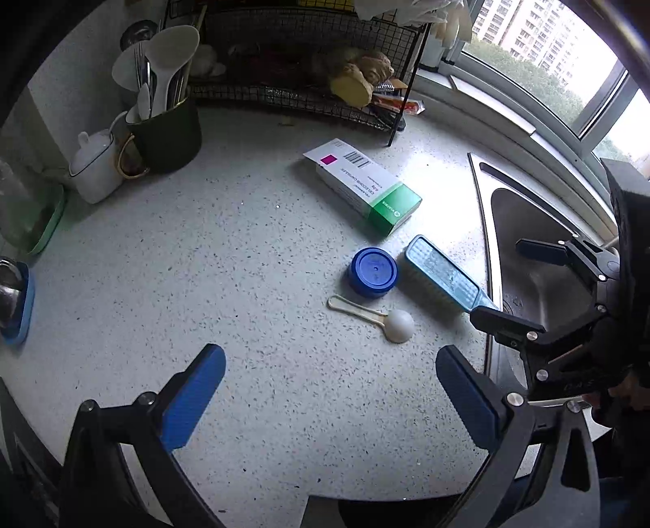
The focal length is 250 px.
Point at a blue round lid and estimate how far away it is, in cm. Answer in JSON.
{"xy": [373, 272], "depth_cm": 21.7}
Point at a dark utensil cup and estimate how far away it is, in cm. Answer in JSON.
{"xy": [167, 130], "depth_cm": 19.7}
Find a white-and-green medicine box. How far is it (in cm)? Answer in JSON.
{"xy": [366, 189], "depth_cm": 24.4}
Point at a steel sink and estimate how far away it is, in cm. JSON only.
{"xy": [534, 290], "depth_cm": 50.7}
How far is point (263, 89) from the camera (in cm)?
27.1
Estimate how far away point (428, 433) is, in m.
0.185
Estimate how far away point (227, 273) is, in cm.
21.7
